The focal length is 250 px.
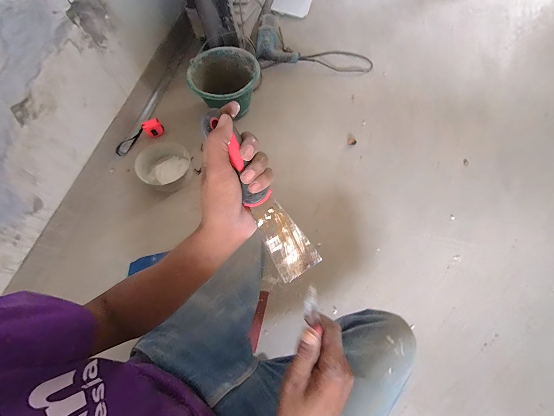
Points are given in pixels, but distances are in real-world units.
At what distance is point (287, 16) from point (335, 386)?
1.622 m

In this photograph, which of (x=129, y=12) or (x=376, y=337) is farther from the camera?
(x=129, y=12)

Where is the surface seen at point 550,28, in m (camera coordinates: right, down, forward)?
(1.430, -0.940, 1.304)

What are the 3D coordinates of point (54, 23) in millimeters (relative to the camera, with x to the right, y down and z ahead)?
(-600, -498, 673)

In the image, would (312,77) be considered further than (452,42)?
No

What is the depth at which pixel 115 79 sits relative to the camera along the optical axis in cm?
91.3

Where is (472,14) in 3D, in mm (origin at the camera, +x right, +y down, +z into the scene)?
(1069, -1053, 1362)

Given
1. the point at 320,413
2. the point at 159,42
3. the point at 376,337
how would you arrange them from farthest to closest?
the point at 159,42
the point at 376,337
the point at 320,413

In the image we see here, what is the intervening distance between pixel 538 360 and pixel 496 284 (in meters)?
0.215

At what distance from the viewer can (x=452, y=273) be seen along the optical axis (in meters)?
0.808

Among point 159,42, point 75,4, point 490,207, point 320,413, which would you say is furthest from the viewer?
point 159,42

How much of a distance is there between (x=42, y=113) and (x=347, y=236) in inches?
38.47

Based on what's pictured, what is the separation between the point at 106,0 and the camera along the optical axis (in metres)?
0.822

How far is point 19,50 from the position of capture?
1.982ft

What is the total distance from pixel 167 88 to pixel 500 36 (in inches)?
67.19

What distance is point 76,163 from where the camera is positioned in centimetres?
80.2

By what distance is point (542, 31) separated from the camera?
50.99 inches

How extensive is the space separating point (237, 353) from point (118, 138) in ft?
2.936

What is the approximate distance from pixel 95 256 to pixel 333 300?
812 millimetres

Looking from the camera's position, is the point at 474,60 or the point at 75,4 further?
the point at 474,60

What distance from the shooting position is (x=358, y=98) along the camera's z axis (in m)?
1.115

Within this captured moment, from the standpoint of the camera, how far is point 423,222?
883 mm

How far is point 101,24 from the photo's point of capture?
789 millimetres
